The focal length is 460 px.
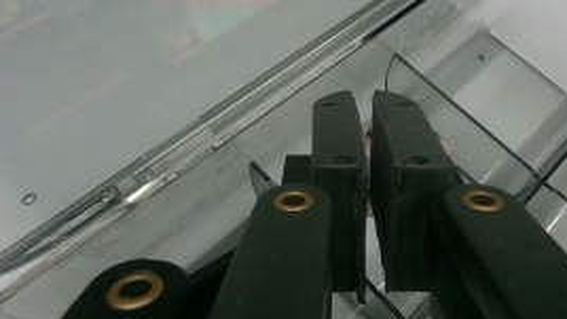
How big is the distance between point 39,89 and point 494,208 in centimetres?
15.5

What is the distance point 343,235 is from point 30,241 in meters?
0.064

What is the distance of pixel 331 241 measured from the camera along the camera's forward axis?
0.230 ft

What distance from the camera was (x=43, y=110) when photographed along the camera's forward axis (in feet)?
0.535

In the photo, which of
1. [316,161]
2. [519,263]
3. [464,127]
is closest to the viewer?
[519,263]

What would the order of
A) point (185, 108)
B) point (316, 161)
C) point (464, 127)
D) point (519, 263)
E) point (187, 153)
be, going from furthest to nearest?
1. point (185, 108)
2. point (464, 127)
3. point (187, 153)
4. point (316, 161)
5. point (519, 263)

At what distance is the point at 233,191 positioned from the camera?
13.7 cm

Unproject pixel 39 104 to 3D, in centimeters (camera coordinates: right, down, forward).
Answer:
(-8.2, -1.9, 16.4)

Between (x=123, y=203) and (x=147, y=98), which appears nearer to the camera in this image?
(x=123, y=203)

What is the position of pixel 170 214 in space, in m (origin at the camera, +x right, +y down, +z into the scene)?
(-0.028, 0.014, 0.119)

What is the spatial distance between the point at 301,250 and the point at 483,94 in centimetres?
13.4

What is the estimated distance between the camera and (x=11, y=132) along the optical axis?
16.0 centimetres

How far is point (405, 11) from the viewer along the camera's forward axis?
0.133 metres

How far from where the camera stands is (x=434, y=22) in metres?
0.153

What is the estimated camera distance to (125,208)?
102mm

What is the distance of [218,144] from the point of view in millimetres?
111

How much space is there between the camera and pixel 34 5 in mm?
183

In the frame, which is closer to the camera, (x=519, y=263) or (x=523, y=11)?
(x=519, y=263)

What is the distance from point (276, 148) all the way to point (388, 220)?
0.057m

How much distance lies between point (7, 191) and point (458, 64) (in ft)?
0.536

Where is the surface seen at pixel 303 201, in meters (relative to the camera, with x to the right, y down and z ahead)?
(0.004, 0.007, 0.079)

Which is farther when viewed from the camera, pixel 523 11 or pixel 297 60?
pixel 523 11

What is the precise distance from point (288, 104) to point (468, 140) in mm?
61
